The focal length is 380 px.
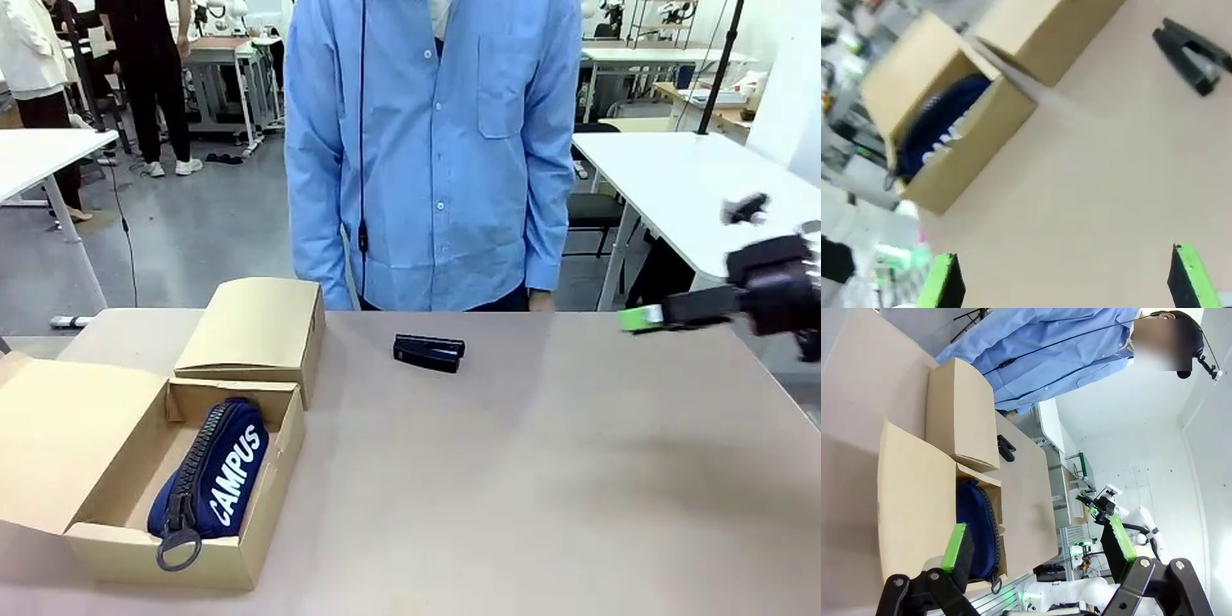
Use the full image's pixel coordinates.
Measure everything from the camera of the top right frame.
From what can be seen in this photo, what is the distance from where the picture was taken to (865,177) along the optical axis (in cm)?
236.8

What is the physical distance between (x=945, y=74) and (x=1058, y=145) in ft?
0.955

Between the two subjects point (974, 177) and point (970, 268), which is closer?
point (970, 268)

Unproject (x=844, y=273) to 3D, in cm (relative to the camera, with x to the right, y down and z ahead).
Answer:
(-124.8, 80.5, 228.4)

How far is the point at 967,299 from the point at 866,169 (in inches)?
83.26

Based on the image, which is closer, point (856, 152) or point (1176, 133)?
point (1176, 133)

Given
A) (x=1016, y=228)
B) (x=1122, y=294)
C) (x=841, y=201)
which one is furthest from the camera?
(x=841, y=201)

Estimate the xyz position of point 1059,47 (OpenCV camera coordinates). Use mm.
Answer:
(48, -160, 546)

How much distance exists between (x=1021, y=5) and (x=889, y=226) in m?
0.552

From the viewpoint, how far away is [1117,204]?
406 mm

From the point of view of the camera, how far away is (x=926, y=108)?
58.5 cm

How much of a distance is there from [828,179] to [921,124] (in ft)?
6.879

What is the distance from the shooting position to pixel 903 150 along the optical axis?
1.945ft

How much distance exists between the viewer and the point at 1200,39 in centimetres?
39.7

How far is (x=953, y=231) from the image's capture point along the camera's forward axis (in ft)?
1.861

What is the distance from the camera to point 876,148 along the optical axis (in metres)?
2.380

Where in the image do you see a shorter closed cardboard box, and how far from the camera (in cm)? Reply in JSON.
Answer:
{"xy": [1058, 4], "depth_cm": 51.6}

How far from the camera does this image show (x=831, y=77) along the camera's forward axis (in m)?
2.466
